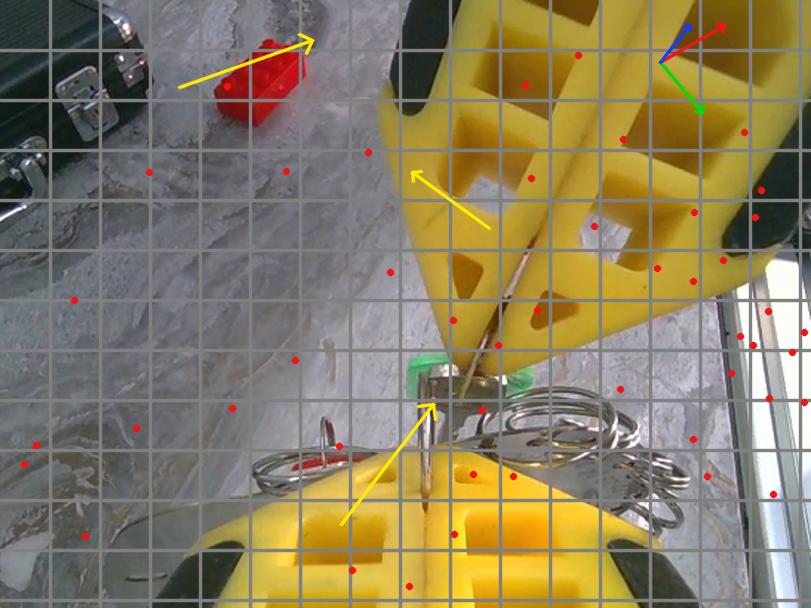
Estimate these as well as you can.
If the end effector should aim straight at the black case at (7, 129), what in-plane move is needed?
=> About 22.3 centimeters left and 0.3 centimeters up.
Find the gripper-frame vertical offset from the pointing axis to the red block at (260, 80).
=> You need 1.5 centimeters up.
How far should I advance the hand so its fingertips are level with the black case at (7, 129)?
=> 23.8 centimeters ahead.
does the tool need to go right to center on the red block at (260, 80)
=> No
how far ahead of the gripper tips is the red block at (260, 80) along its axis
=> Still 33.0 centimeters.
